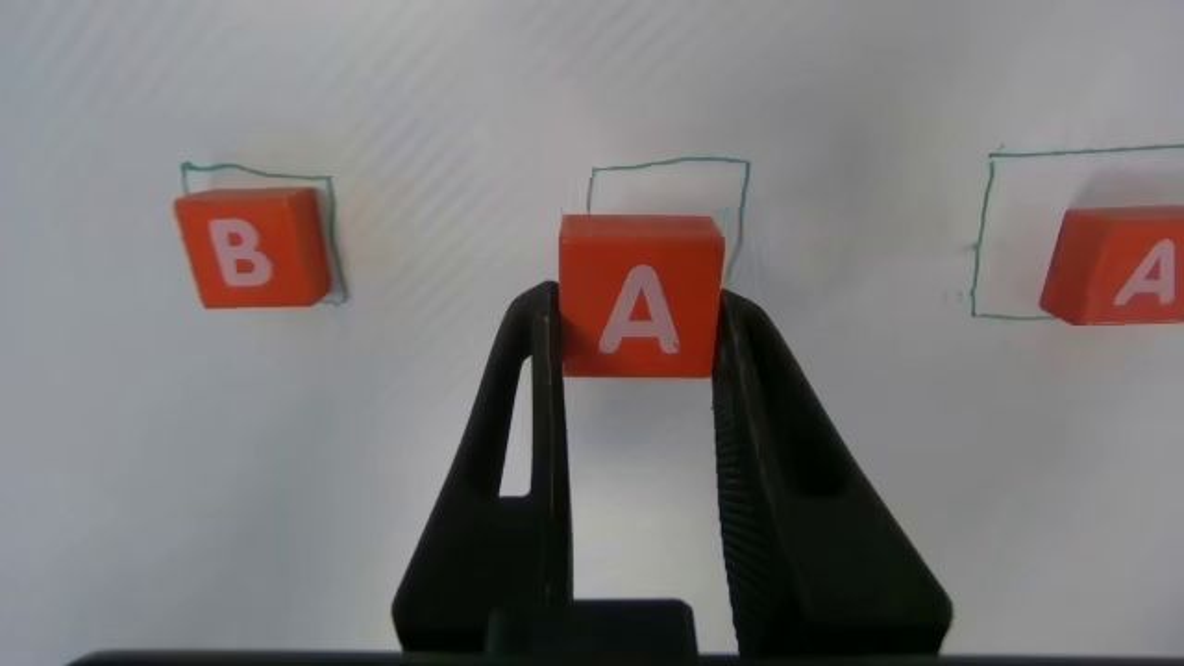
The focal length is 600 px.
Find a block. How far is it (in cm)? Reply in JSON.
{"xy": [641, 293], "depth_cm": 11.2}
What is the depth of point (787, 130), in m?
0.153
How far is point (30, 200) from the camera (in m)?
0.160
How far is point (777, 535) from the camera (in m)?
0.073
